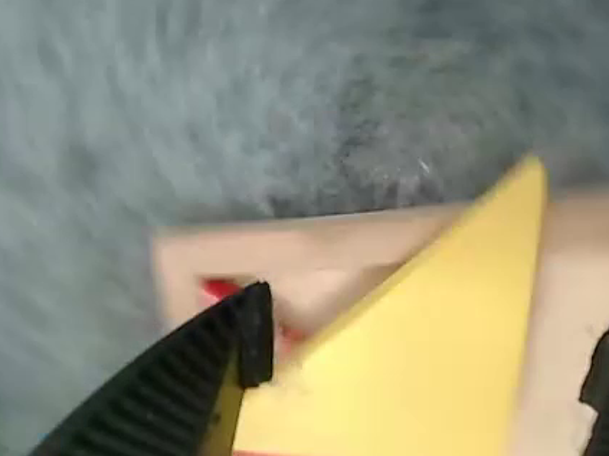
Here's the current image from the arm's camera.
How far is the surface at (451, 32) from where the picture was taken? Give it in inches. Approx. 5 inches
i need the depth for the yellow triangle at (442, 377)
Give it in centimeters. Approx. 14 centimeters
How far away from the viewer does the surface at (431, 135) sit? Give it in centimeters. Approx. 14 centimeters
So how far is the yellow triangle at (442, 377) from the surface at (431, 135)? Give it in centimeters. Approx. 5 centimeters
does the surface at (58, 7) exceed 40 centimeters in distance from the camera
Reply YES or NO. NO
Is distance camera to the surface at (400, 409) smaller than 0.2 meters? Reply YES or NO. YES
